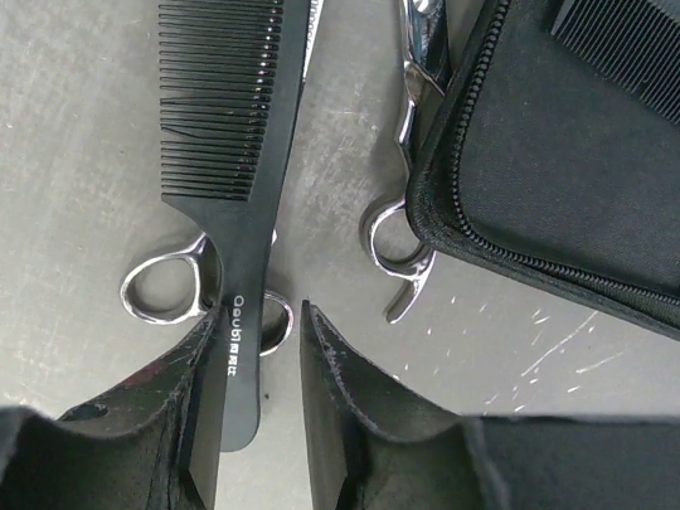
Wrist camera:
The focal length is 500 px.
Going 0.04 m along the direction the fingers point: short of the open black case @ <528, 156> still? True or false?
False.
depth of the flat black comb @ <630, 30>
0.126 m.
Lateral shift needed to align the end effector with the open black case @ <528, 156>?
0.071 m right.
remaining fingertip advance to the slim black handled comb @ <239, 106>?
0.035 m.
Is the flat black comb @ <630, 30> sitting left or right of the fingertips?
Right.
